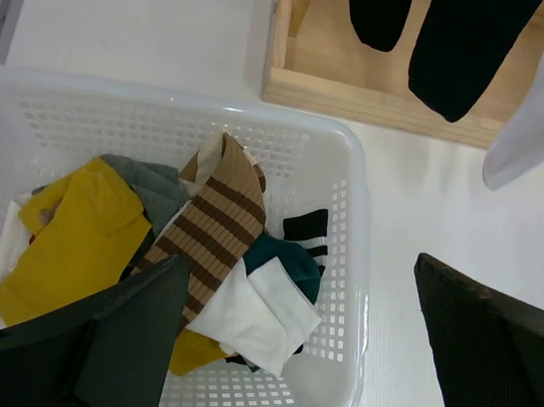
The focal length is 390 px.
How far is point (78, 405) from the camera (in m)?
0.078
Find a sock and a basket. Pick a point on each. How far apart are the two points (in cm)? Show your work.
Sock: at (479, 13), depth ≈ 27.3 cm
Basket: at (41, 123), depth ≈ 33.9 cm
Gap across the image ≈ 36.0 cm
Depth gap = 33.9 − 27.3 = 6.6 cm
Straight-line distance = √(gap across the image² + depth gap²) = √(36.0² + 6.6²) = 36.6 cm
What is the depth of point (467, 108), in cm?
33.4
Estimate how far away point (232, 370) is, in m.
0.368
